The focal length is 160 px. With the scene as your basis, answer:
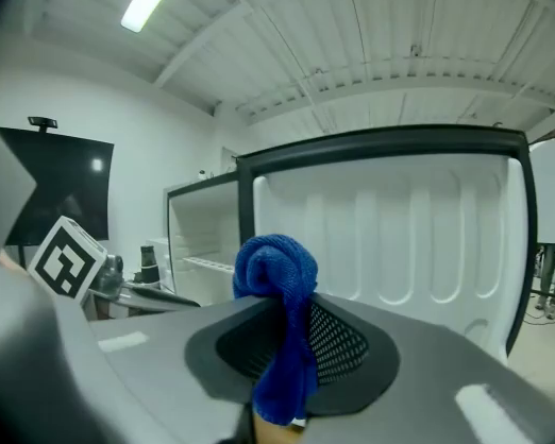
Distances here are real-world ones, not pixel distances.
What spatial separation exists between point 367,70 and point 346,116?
3.431ft

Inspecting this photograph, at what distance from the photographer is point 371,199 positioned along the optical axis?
156 mm

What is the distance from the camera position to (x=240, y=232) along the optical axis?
9.23 inches

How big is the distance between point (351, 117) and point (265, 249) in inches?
126.04

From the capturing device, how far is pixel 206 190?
374mm

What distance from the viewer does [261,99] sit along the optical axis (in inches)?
82.14

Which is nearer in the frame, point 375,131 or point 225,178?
point 375,131

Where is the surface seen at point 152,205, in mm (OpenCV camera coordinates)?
(-1359, -163, 1537)

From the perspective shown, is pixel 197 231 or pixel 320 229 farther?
pixel 197 231

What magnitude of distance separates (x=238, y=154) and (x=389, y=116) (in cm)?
270.7

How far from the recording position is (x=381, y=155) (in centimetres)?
14.5

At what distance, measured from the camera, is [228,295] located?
665 millimetres

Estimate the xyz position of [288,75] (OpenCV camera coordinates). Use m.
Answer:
(0.093, -1.862, 1.602)

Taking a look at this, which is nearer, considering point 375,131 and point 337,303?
point 337,303

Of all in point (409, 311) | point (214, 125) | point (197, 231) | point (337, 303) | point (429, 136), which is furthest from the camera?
point (214, 125)

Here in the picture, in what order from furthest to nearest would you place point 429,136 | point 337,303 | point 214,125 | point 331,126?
point 331,126
point 214,125
point 429,136
point 337,303

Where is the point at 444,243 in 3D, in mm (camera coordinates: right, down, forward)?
(174, 26, 116)

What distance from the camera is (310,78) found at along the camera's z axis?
5.226ft

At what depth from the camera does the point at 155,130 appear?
1485 millimetres

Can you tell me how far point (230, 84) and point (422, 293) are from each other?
2656mm

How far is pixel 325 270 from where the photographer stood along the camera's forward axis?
0.185 meters

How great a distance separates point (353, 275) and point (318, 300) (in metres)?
0.099

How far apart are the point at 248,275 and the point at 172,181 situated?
2.094 meters
